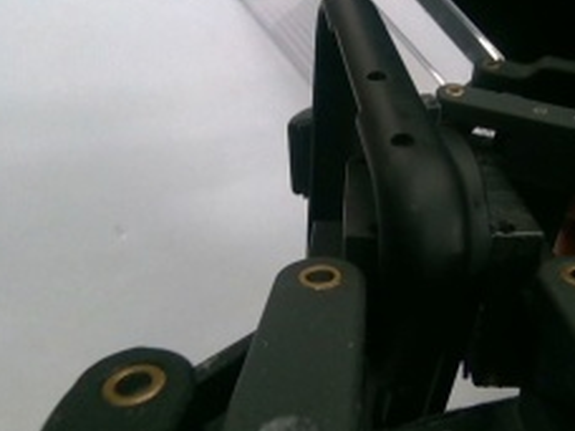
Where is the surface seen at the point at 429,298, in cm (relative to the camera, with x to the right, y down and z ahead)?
(2.0, 1.2, 7.7)

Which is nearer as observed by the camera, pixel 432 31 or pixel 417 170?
pixel 417 170

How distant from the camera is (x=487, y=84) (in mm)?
163

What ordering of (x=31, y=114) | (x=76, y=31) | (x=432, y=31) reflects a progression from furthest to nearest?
1. (x=432, y=31)
2. (x=76, y=31)
3. (x=31, y=114)

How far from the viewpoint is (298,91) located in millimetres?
353

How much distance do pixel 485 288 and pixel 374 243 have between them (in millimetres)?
18

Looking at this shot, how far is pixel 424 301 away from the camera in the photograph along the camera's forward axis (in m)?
0.077

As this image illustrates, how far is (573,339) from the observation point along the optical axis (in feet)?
0.197

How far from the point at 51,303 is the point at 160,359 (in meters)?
0.161

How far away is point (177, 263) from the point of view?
24.4 centimetres

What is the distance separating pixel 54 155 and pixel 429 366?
0.685 feet

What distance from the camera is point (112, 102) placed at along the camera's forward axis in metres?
0.279

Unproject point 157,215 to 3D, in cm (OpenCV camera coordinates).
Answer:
(-5.6, 0.0, 25.3)

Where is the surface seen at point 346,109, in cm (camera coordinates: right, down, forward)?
(1.4, -2.5, 13.0)

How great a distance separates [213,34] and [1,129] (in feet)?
0.486

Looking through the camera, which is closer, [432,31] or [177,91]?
[177,91]

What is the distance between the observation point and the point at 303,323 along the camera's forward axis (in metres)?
0.065

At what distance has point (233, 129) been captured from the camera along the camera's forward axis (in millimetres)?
306

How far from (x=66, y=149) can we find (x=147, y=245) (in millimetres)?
56

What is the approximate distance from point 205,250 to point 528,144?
0.156 m

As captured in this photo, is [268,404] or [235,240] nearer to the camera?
[268,404]

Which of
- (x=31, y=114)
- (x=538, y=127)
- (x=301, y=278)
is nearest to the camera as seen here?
(x=301, y=278)

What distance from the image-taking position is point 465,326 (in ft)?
0.266
